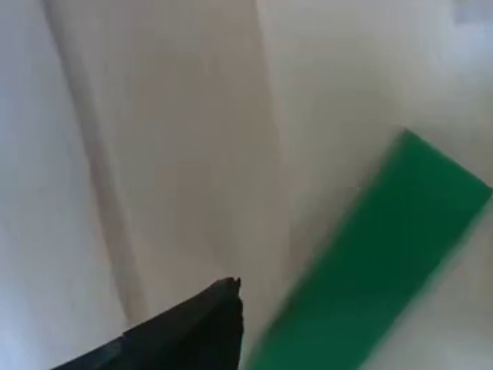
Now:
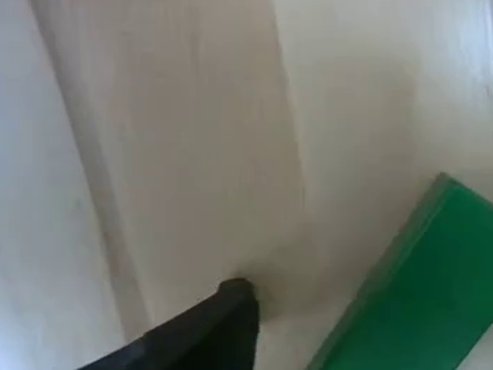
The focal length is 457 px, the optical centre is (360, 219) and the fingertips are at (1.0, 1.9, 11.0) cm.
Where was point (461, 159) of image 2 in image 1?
[422, 115]
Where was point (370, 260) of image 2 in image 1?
[332, 213]
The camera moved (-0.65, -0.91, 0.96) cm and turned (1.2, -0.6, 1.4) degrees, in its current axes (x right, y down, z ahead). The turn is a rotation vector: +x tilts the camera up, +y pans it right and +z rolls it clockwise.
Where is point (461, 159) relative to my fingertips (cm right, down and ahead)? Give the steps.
In image 1: (422, 115)
Lens distortion: small
With the camera's turn undone = (422, 115) rotated by (-1.2, 0.6, -1.4) degrees = (424, 123)
Shift in x = 424 − 461 = -37 px
Pixels from centre = 424 − 360 = 64 px
Depth = (focal length × move right − pixels from centre × move ahead) ÷ shift = (457 × (-0.65) − 64 × 0.96) ÷ (-37) = (-297.05 − 61.44) ÷ (-37) = -358.49 ÷ (-37) = 9.7 cm
Right of the camera = (x − centre x) × depth ÷ focal length = (461 − 360) × 9.7 ÷ 457 = 2.1 cm
Down from the camera = (y − centre y) × depth ÷ focal length = (159 − 219) × 9.7 ÷ 457 = -1.3 cm
From the fingertips = (right, down, depth) − fingertips = (2.1, -1.3, 9.7) − (1.0, 1.9, 11.0) = (1.1, -3.2, -1.3) cm
If I closed now, would that point be between the fingertips? no
